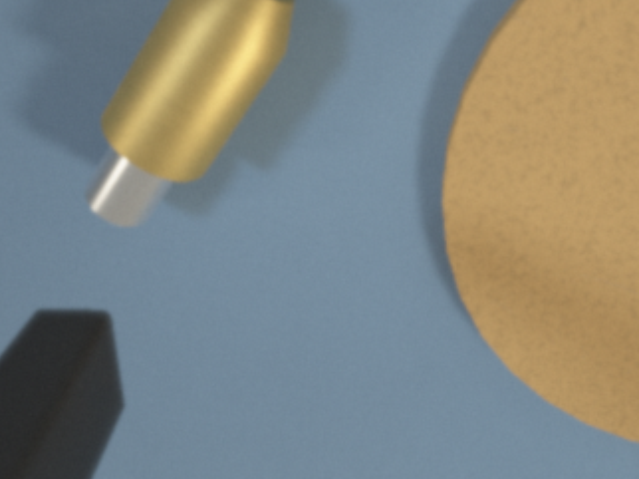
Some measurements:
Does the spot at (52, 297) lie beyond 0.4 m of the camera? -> No
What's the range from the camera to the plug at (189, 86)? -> Roughly 0.11 m
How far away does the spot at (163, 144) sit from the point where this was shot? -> Roughly 0.11 m
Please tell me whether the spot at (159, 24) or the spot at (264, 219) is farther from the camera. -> The spot at (264, 219)
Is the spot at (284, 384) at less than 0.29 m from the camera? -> Yes
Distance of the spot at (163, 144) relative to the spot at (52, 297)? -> Roughly 0.05 m
